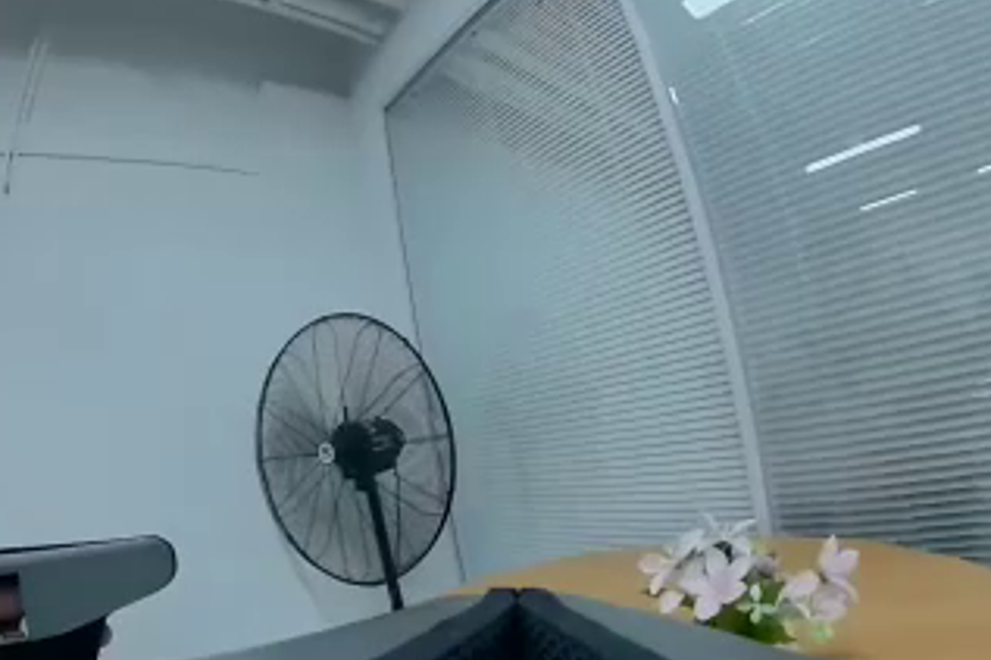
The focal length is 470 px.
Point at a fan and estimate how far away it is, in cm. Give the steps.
Location: (354, 408)
Edges: (261, 402), (451, 497)
Apparent span = sqrt((451 - 261)^2 + (497 - 402)^2) = 212 px
Physical span ≈ 61.2 cm
Depth = focal length * physical span / apparent span = 470 * 61.2 / 212 = 135.7 cm
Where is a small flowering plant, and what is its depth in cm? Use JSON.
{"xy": [736, 586], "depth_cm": 38.2}
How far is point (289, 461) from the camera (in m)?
1.24
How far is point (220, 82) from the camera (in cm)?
155.3
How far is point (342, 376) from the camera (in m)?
1.32
